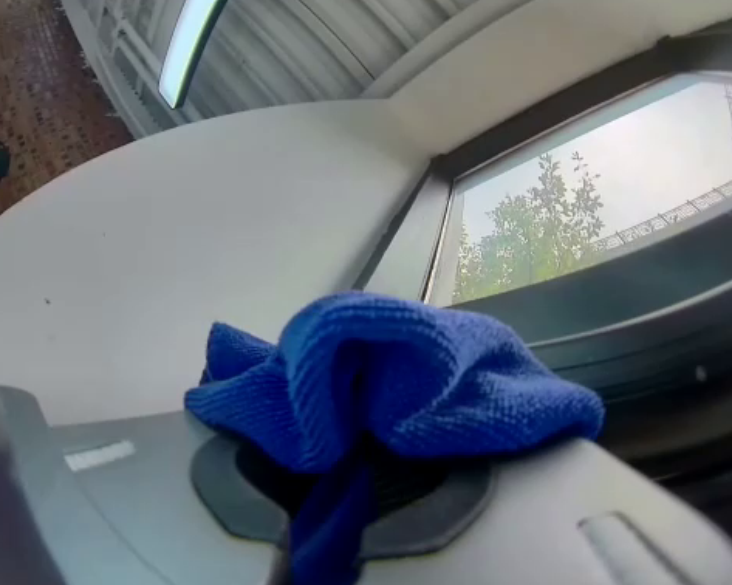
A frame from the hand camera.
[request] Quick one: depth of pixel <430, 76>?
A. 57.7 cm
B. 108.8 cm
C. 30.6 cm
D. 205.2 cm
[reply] A
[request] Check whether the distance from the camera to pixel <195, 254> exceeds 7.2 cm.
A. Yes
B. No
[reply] A
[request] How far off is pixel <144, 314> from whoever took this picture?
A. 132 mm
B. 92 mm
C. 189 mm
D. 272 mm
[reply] A
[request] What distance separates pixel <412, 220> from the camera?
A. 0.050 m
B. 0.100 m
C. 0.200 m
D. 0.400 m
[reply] D
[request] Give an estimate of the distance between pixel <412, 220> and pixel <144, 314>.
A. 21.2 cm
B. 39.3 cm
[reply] B
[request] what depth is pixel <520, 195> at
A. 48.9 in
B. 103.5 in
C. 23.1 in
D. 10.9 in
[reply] C
